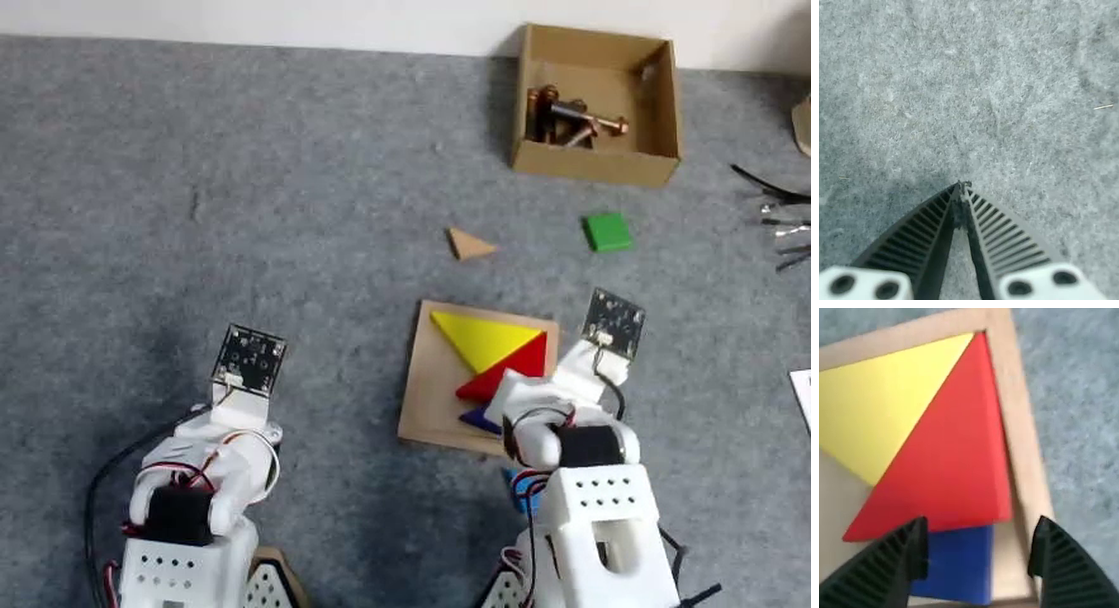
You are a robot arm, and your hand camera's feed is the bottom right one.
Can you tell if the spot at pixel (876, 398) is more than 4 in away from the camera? Yes
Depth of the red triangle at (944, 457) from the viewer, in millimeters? Roughly 141 mm from the viewpoint.
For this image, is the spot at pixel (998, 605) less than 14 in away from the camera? Yes
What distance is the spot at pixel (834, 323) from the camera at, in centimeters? I'd estimate 16.3 cm.
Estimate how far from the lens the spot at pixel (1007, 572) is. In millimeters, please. Somewhere near 143 mm.
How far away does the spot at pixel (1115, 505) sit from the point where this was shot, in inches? Depth: 5.5 in.
